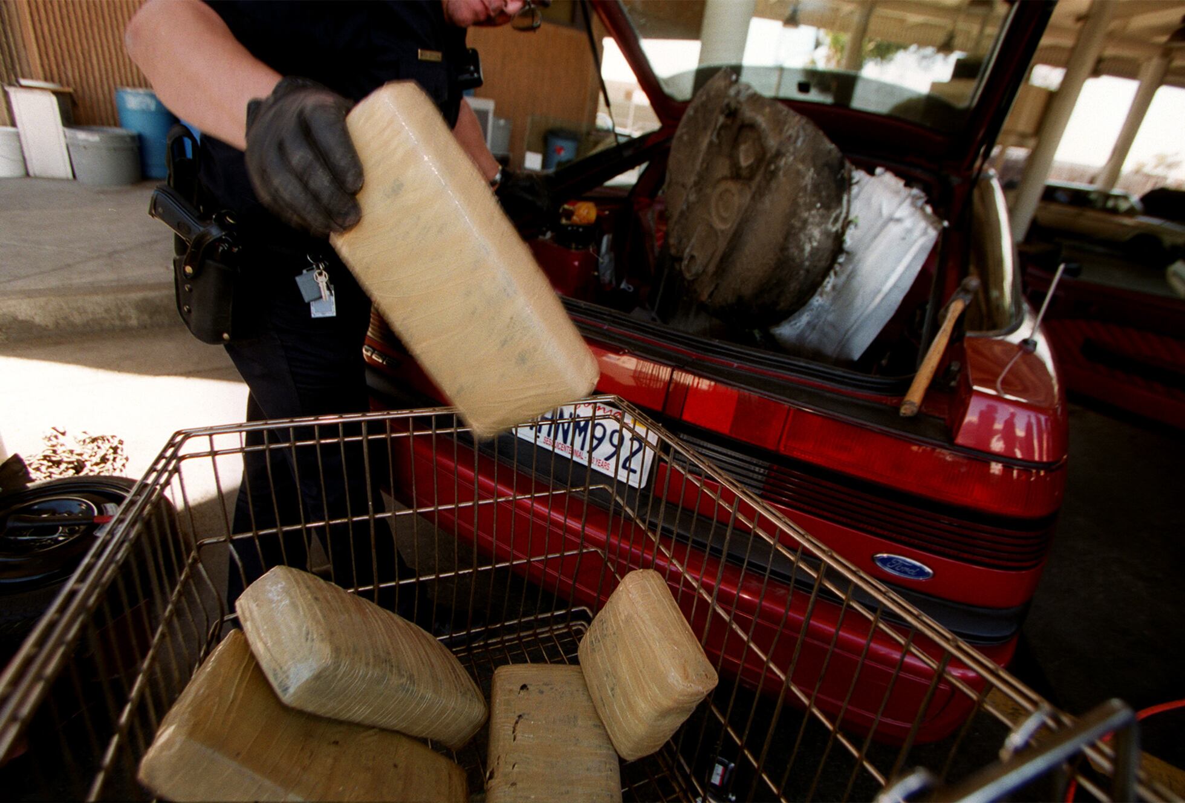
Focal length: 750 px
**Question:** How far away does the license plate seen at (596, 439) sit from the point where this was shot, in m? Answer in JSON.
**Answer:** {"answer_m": 1.41}

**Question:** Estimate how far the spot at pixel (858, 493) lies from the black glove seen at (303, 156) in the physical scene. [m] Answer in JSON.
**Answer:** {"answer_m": 0.98}

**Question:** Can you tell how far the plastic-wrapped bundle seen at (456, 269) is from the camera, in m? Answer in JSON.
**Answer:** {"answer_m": 0.90}

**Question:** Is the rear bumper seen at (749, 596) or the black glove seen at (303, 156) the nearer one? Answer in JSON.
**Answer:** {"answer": "black glove"}

